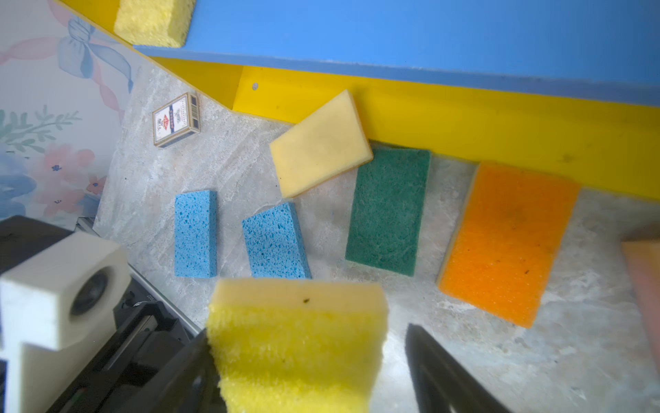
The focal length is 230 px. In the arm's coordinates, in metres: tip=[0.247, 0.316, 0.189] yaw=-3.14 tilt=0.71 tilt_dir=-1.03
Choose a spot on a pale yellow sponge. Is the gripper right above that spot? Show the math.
Pale yellow sponge: at (296, 334)
Where the gripper would land: (309, 338)
Error right in the image ~ 0.002 m
Error up in the image ~ 0.006 m
Image right, in the arm's axes = (cos(yaw), sin(yaw)) = (cos(-3.14), sin(-3.14)) = (-1.000, -0.002)
Image up, in the arm's axes = (-sin(yaw), cos(yaw)) = (0.002, -1.000)
Move = error right * image right + error up * image up = 0.002 * (-1.000, -0.002) + 0.006 * (0.002, -1.000) = (-0.002, -0.006) m
Target = tip + move = (0.247, 0.316) + (-0.002, -0.006) = (0.245, 0.310) m
Length of the move = sqrt((-0.002)**2 + (-0.006)**2) = 0.006 m
Lined up (within 0.02 m)? 0.006 < 0.02, so yes
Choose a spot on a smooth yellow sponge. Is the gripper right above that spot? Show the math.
Smooth yellow sponge: at (152, 22)
Where the gripper would land: (309, 338)
Error right in the image ~ -0.136 m
Error up in the image ~ 0.194 m
Image right, in the arm's axes = (cos(yaw), sin(yaw)) = (cos(-3.14), sin(-3.14)) = (-1.000, -0.002)
Image up, in the arm's axes = (-sin(yaw), cos(yaw)) = (0.002, -1.000)
Move = error right * image right + error up * image up = -0.136 * (-1.000, -0.002) + 0.194 * (0.002, -1.000) = (0.136, -0.194) m
Target = tip + move = (0.247, 0.316) + (0.136, -0.194) = (0.383, 0.122) m
Length of the move = sqrt(0.136**2 + (-0.194)**2) = 0.237 m
Lined up (within 0.02 m)? 0.237 >= 0.02, so no
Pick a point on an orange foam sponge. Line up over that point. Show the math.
Orange foam sponge: at (503, 248)
Where the gripper would land: (309, 338)
Error right in the image ~ 0.111 m
Error up in the image ~ 0.029 m
Image right, in the arm's axes = (cos(yaw), sin(yaw)) = (cos(-3.14), sin(-3.14)) = (-1.000, -0.002)
Image up, in the arm's axes = (-sin(yaw), cos(yaw)) = (0.002, -1.000)
Move = error right * image right + error up * image up = 0.111 * (-1.000, -0.002) + 0.029 * (0.002, -1.000) = (-0.111, -0.029) m
Target = tip + move = (0.247, 0.316) + (-0.111, -0.029) = (0.136, 0.287) m
Length of the move = sqrt((-0.111)**2 + (-0.029)**2) = 0.115 m
Lined up before moving (within 0.02 m)? 0.115 >= 0.02, so no
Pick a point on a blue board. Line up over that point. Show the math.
Blue board: at (560, 48)
Where the gripper would land: (309, 338)
Error right in the image ~ 0.099 m
Error up in the image ~ 0.108 m
Image right, in the arm's axes = (cos(yaw), sin(yaw)) = (cos(-3.14), sin(-3.14)) = (-1.000, -0.002)
Image up, in the arm's axes = (-sin(yaw), cos(yaw)) = (0.002, -1.000)
Move = error right * image right + error up * image up = 0.099 * (-1.000, -0.002) + 0.108 * (0.002, -1.000) = (-0.099, -0.108) m
Target = tip + move = (0.247, 0.316) + (-0.099, -0.108) = (0.148, 0.208) m
Length of the move = sqrt((-0.099)**2 + (-0.108)**2) = 0.147 m
Lined up before moving (within 0.02 m)? 0.147 >= 0.02, so no
